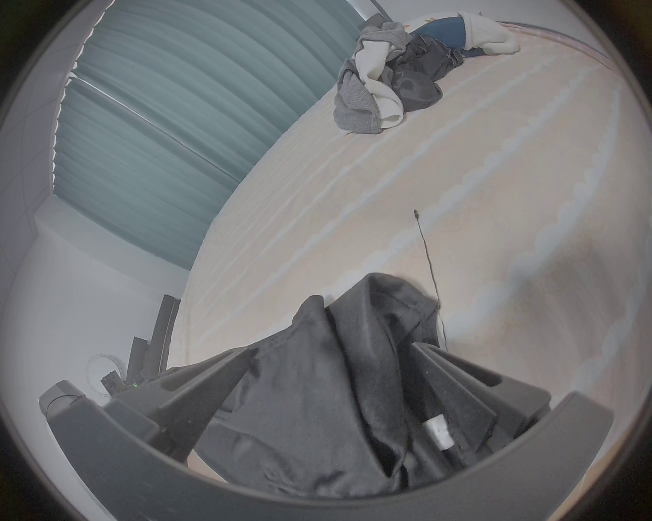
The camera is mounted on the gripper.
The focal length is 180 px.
which farther pixel (460, 304) vs pixel (234, 138) ... Pixel (234, 138).
measured depth of pixel (396, 253) ... 0.14 metres.
true distance pixel (460, 304) to pixel (342, 230) ... 0.14 metres.
closest to lens, pixel (182, 184) or pixel (283, 245) ... Pixel (283, 245).
camera proximity pixel (316, 377) vs pixel (342, 230) ... Pixel (316, 377).
pixel (234, 138) / pixel (316, 377) distance ... 1.65 metres.
distance from pixel (396, 253) to pixel (182, 184) ... 1.96 metres.
